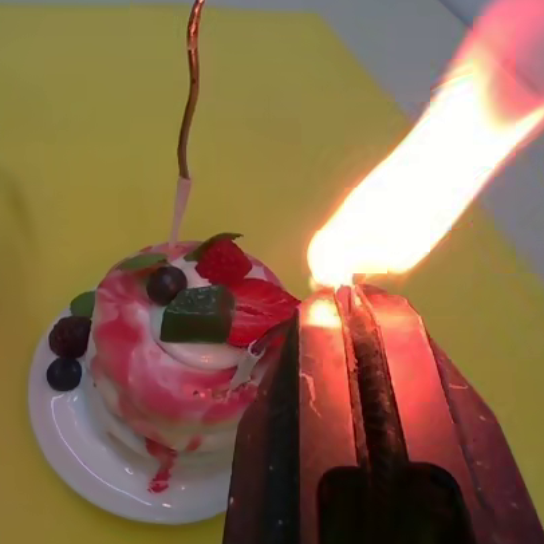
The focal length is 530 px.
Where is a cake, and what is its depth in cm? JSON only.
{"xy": [189, 318], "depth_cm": 19.3}
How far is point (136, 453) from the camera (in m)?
0.212
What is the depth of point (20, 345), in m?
0.243
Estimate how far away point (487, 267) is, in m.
0.389
